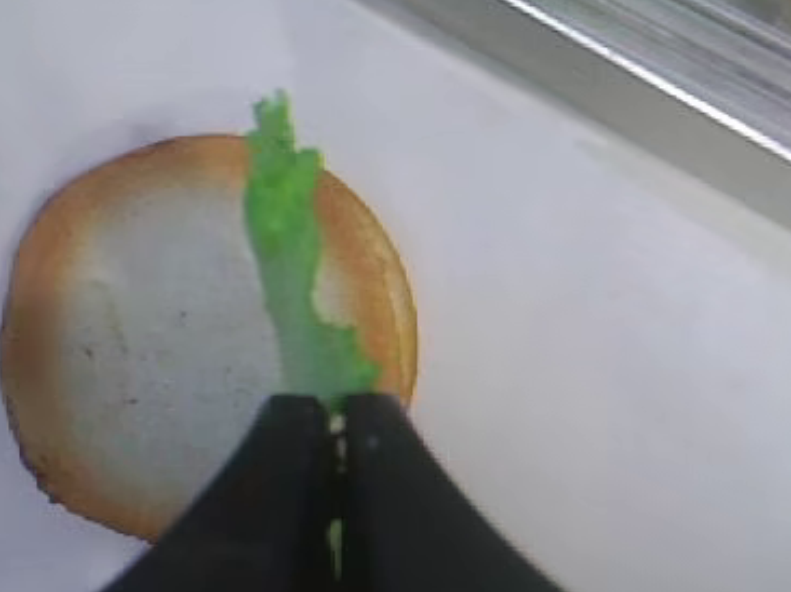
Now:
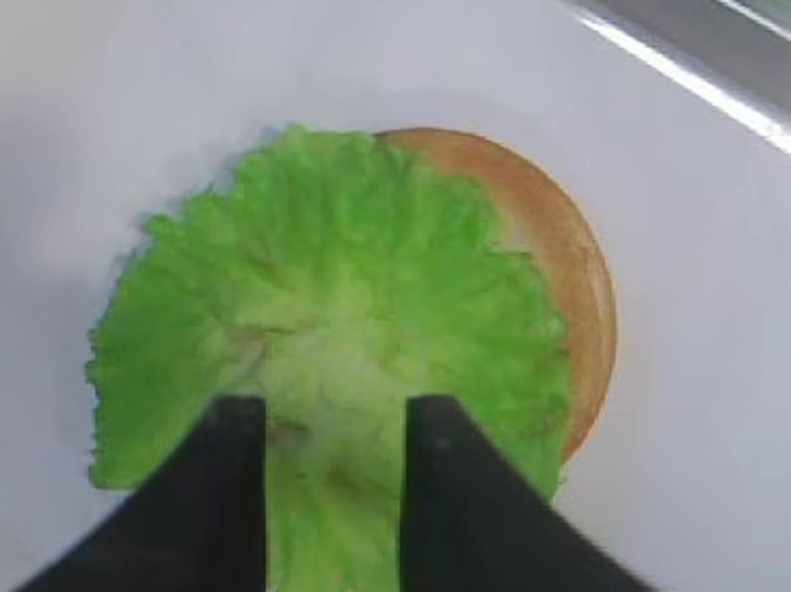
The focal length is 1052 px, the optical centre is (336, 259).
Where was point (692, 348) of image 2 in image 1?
[500, 357]
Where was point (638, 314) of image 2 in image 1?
[445, 324]
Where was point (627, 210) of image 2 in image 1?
[431, 217]
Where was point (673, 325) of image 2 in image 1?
[480, 334]
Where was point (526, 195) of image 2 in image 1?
[322, 205]
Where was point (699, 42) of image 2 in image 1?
[493, 43]
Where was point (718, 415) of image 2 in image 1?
[527, 425]
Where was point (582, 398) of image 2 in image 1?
hidden
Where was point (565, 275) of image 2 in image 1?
[365, 288]
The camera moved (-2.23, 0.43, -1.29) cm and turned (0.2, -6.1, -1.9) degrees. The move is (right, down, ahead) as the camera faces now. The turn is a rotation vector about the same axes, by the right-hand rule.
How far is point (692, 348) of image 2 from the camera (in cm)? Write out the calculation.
In image 1: (500, 357)
Lens distortion: small
Corrected for the turn = (500, 357) rotated by (-0.2, 6.1, 1.9) degrees = (614, 370)
Parallax in x = 614 − 692 = -78 px
Pixels from centre = 614 − 336 = 278 px
Depth = (focal length × move right − pixels from centre × move ahead) ÷ parallax = (1052 × (-2.23) − 278 × (-1.29)) ÷ (-78) = (-2345.96 − (-358.62)) ÷ (-78) = -1987.34 ÷ (-78) = 25.5 cm
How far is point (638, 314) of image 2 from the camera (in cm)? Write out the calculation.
In image 1: (445, 324)
Lens distortion: small
Corrected for the turn = (445, 324) rotated by (-0.2, 6.1, 1.9) degrees = (558, 334)
Parallax in x = 558 − 638 = -80 px
Pixels from centre = 558 − 336 = 222 px
Depth = (focal length × move right − pixels from centre × move ahead) ÷ parallax = (1052 × (-2.23) − 222 × (-1.29)) ÷ (-80) = (-2345.96 − (-286.38)) ÷ (-80) = -2059.58 ÷ (-80) = 25.7 cm
